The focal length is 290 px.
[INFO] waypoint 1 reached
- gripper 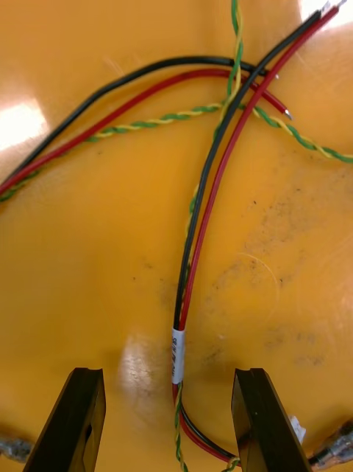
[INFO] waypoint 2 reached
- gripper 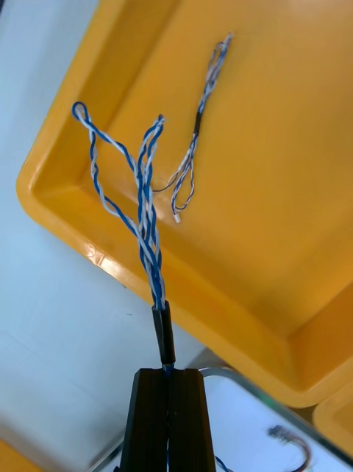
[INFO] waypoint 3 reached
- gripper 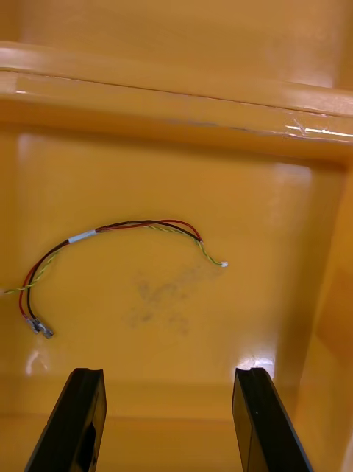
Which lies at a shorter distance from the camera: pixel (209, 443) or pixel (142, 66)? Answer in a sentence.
In this photo, of pixel (209, 443) and pixel (142, 66), the one closer to the camera is pixel (142, 66).
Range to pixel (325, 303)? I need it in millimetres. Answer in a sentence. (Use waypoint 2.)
Judging by eye, pixel (325, 303) is 276 mm from the camera.
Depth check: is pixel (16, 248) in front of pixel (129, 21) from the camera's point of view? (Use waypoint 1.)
Nope
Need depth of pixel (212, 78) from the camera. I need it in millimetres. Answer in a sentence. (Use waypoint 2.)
Along the camera's viewing axis, pixel (212, 78) is 233 mm out.
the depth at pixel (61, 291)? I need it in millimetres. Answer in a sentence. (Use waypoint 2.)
Measured from the camera, pixel (61, 291) is 338 mm away.
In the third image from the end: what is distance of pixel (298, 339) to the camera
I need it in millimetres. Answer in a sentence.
Pixel (298, 339) has a depth from the camera of 104 mm.
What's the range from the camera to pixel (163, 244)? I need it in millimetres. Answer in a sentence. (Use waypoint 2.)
Pixel (163, 244) appears at a camera distance of 290 mm.
